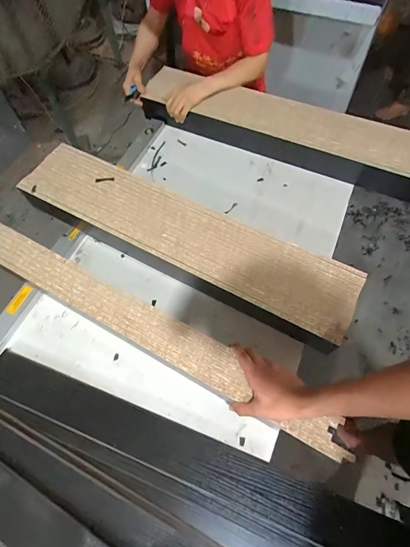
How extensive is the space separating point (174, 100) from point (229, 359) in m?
0.780

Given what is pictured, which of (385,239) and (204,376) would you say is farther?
(385,239)

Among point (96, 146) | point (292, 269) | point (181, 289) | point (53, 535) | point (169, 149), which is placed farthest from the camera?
point (96, 146)

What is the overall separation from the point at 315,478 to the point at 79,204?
1.411 meters

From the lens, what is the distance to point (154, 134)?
106.6 cm

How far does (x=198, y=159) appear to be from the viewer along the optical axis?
1047 millimetres

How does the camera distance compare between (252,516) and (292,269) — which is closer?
(252,516)

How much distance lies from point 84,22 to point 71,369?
93.40 inches

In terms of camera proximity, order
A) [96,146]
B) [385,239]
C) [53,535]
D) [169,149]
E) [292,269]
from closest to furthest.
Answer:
1. [53,535]
2. [292,269]
3. [169,149]
4. [385,239]
5. [96,146]

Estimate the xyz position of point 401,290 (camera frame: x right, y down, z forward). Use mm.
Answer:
(934, 80, 1515)

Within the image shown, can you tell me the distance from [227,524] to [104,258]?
64.7 centimetres

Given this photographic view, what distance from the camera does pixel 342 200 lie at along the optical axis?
39.68 inches

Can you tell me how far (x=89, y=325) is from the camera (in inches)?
31.27

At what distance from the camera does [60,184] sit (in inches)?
33.62

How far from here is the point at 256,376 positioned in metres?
0.583

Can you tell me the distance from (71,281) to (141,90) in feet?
2.248

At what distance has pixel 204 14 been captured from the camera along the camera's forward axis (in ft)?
3.067

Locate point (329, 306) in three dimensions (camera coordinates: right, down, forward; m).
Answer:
(0.267, 0.071, 0.684)

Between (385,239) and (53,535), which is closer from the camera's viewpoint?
(53,535)

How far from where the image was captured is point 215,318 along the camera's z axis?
810mm

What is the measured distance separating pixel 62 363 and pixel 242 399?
0.430 m

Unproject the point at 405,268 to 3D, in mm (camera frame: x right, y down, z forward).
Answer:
(975, -24, 1547)

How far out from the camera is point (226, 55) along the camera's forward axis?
0.989m
